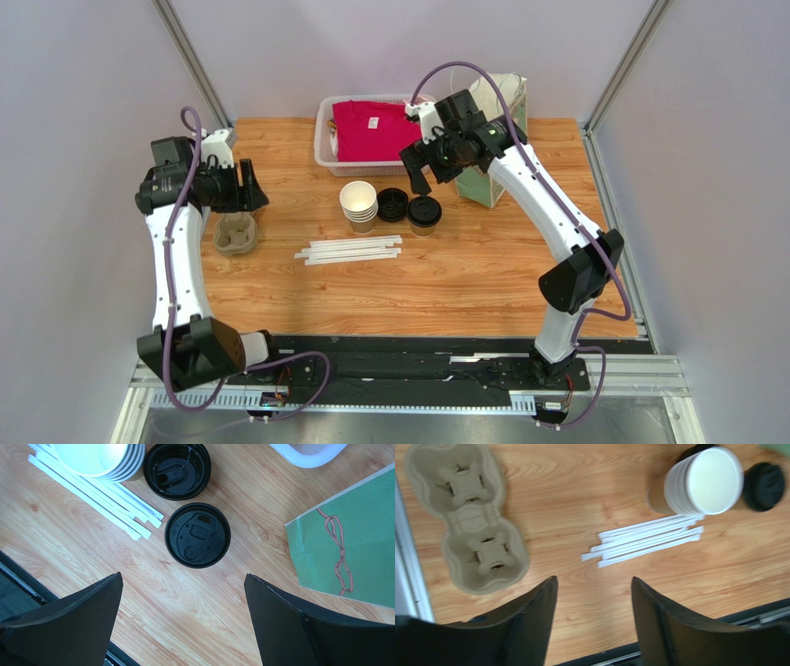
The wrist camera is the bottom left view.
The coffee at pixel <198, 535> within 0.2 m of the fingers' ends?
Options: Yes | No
Yes
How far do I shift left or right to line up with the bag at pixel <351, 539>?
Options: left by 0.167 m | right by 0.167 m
right by 0.167 m
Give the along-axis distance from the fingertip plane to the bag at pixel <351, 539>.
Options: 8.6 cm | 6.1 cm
6.1 cm
